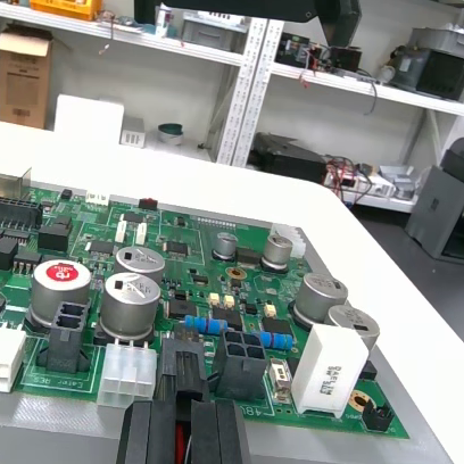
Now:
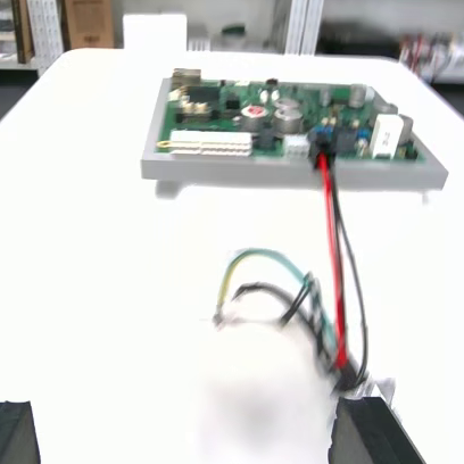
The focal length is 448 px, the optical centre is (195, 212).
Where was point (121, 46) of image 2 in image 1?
[50, 125]
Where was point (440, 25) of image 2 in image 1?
[362, 156]
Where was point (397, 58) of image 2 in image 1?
[323, 179]
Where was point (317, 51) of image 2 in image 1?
[248, 163]
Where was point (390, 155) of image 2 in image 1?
[335, 413]
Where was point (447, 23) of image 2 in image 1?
[369, 154]
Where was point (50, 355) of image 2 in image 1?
out of view
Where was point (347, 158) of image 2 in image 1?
[245, 414]
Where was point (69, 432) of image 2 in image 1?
out of view
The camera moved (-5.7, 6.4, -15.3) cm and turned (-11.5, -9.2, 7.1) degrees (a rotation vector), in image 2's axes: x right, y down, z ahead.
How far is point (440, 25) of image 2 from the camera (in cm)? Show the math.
Same point in image 1: (362, 156)
Lens distortion: small
Corrected for the turn = (362, 156) rotated by (11.5, 9.2, -7.1) degrees = (446, 24)
Parallax in x = 446 - 440 = 6 px, too small to triangulate
Depth ~ 287.8 cm
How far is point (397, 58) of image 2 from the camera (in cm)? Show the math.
Same point in image 1: (323, 179)
Lens distortion: small
Corrected for the turn = (323, 179) rotated by (11.5, 9.2, -7.1) degrees = (401, 59)
Parallax in x = 401 - 397 = 4 px, too small to triangulate
Depth ~ 262.8 cm
